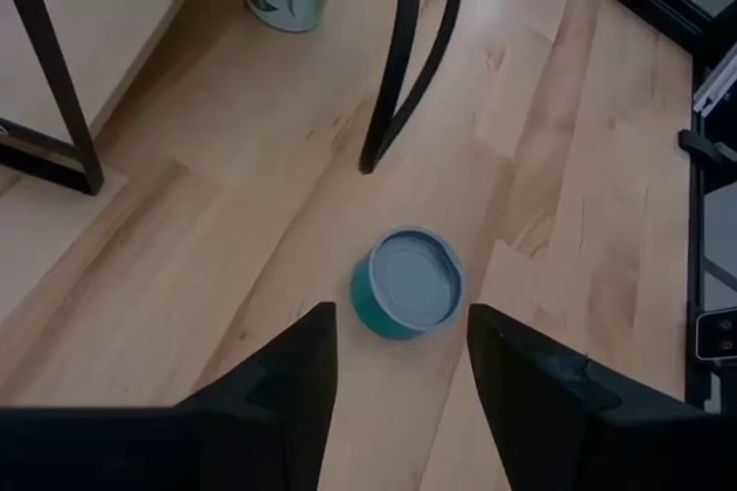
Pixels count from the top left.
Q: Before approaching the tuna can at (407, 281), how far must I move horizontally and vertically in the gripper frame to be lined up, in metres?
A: Right by 0.013m; down by 0.056m.
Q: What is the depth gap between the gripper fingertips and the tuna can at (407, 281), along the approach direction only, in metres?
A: 0.152m.
